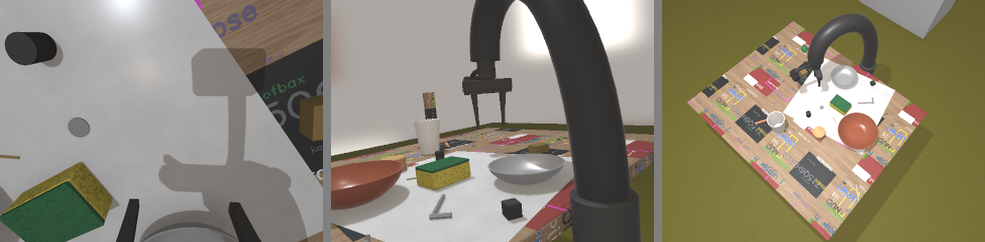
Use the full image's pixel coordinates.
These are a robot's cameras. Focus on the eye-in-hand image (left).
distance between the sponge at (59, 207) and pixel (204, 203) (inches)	6
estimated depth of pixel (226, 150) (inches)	9
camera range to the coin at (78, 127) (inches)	8
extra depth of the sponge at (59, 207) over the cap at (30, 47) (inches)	2
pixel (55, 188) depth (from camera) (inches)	8
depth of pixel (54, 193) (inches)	8
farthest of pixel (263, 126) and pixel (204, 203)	pixel (204, 203)
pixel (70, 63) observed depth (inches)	7
